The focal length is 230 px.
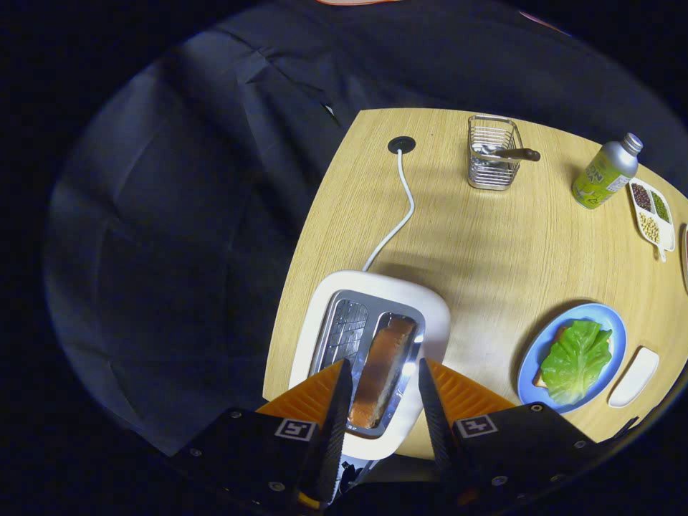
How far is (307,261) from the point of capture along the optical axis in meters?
0.45

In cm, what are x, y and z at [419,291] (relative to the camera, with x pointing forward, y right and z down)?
(17.4, 5.8, 3.0)

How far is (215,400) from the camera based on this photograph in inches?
19.69

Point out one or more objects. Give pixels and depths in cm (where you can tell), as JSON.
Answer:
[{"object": "small white tray", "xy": [633, 377]}, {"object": "toaster", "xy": [377, 357]}, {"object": "wire basket", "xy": [492, 153]}, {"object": "blue plate", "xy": [536, 357], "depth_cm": 21.3}, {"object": "white cord", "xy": [411, 203]}, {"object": "leafy greens", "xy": [575, 360]}]

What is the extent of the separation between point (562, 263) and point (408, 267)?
0.25 meters

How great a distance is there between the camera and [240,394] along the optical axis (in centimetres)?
58.0

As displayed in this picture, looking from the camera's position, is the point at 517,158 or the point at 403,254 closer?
the point at 517,158

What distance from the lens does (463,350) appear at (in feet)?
0.92

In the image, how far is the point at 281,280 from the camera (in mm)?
797

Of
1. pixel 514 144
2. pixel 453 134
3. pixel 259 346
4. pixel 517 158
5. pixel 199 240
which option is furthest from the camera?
pixel 259 346

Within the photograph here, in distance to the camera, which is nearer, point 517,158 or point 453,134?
point 517,158

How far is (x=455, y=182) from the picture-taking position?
13.84 inches

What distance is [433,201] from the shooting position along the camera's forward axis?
361 mm

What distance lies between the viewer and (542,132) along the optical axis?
0.28 metres

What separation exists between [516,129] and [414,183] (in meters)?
0.21

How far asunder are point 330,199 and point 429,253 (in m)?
0.23

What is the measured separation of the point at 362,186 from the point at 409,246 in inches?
6.68

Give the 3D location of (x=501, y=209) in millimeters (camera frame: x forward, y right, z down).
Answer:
(304, 244, -92)
